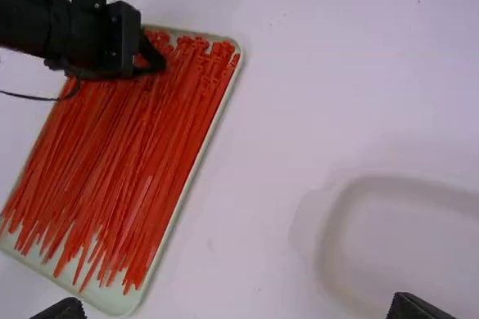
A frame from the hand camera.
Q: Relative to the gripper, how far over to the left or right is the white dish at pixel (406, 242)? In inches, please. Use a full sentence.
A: The lateral shift required before the jaws line up with the white dish at pixel (406, 242) is 6.4 inches to the right.
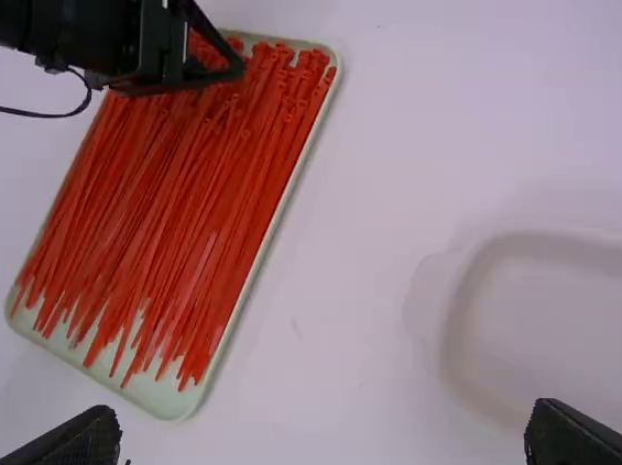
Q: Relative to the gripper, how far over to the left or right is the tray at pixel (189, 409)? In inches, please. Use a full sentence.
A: The lateral shift required before the jaws line up with the tray at pixel (189, 409) is 4.5 inches to the left.
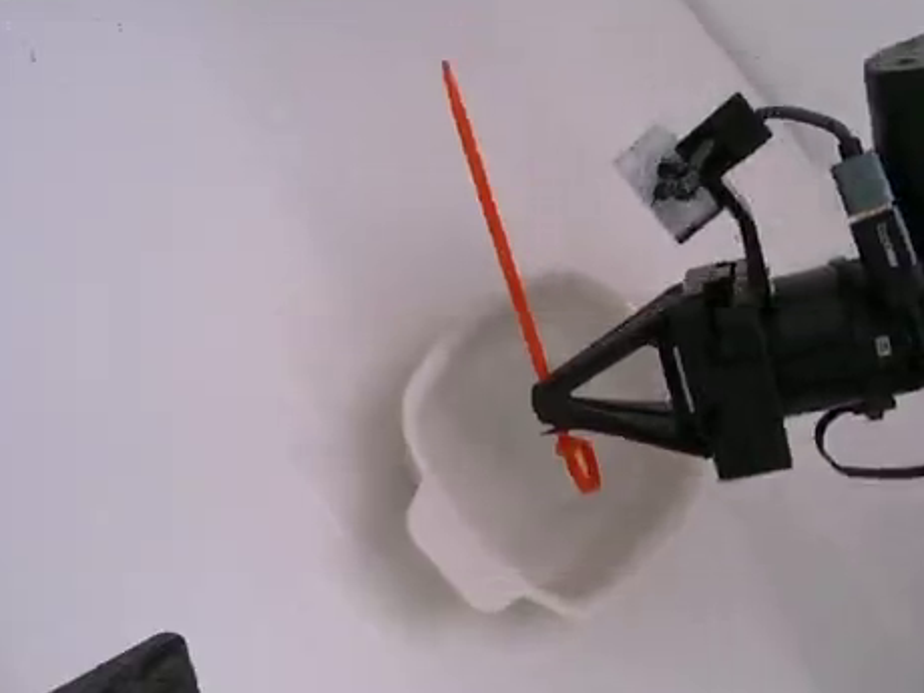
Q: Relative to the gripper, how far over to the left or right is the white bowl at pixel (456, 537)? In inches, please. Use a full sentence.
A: The lateral shift required before the jaws line up with the white bowl at pixel (456, 537) is 2.0 inches to the left.
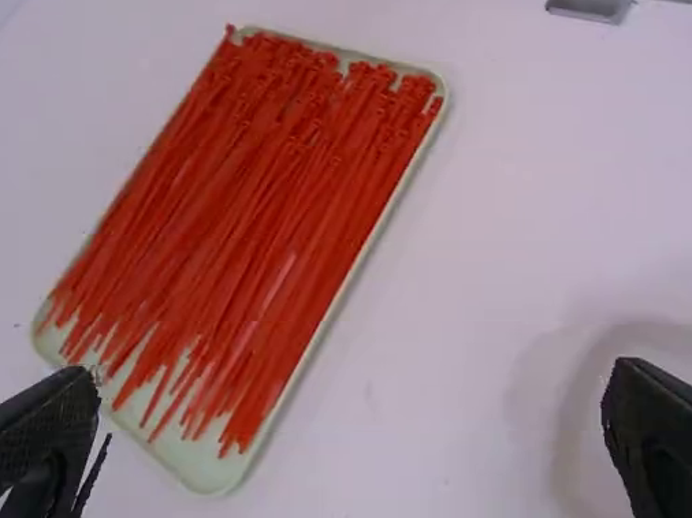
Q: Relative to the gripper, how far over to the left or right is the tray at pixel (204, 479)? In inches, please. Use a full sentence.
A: The lateral shift required before the jaws line up with the tray at pixel (204, 479) is 4.2 inches to the left.
